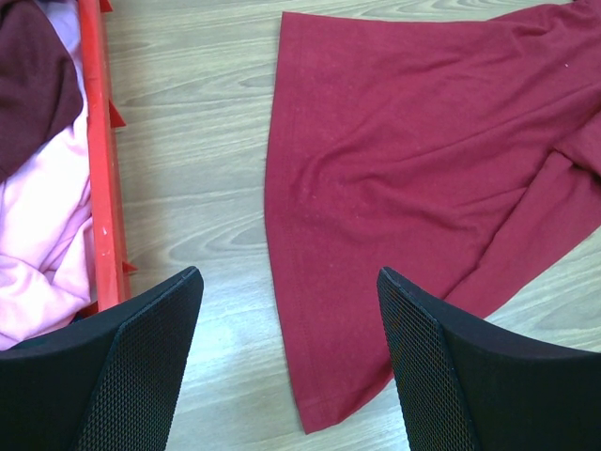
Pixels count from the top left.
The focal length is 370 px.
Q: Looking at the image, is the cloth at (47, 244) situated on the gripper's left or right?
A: Left
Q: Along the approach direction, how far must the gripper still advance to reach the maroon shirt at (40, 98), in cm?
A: Roughly 15.7 cm
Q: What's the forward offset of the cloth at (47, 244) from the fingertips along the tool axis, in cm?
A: Roughly 8.1 cm
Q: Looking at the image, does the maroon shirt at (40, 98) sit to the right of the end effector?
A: No
